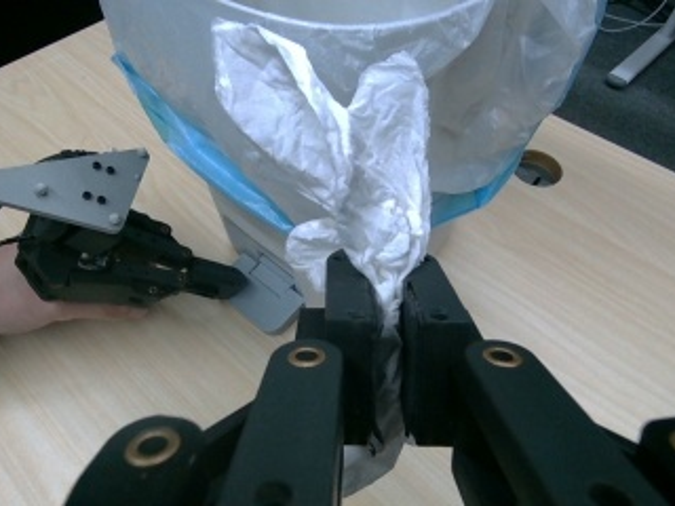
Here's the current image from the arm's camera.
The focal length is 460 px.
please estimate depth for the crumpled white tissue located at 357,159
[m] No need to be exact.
0.10m.

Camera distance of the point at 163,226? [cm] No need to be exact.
32cm.

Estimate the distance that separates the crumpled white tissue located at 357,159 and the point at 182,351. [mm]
283mm.

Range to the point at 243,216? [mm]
308mm.

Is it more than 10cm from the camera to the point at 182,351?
Yes.

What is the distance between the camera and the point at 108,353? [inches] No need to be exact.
13in.

